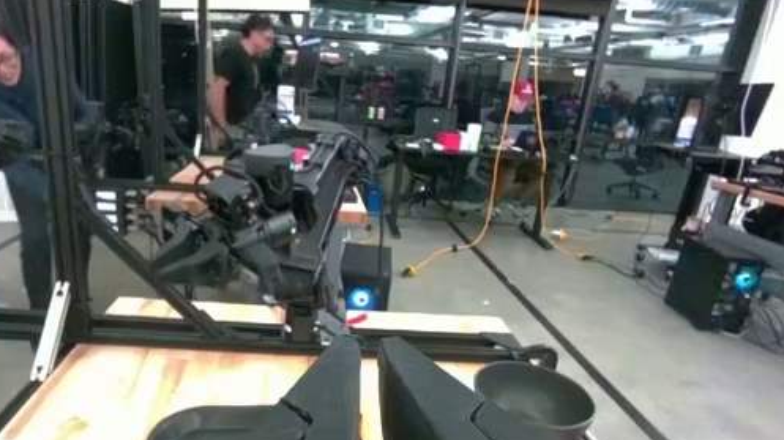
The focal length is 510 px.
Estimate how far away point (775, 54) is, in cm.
315.8
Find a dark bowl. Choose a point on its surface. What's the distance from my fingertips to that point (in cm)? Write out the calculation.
Where the fingertips would meet: pixel (378, 363), depth ≈ 10.9 cm
Dark bowl: pixel (538, 395), depth ≈ 67.9 cm
Ahead = object depth − fingertip depth = 67.9 − 10.9 = 57.0 cm
Right of the fingertips ≈ 26.9 cm
Down from the fingertips ≈ 14.0 cm
Distance = √(ahead² + right² + down²) = √(57.0² + 26.9² + 14.0²) = 64.6 cm
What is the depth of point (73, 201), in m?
0.734
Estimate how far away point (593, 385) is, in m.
2.168
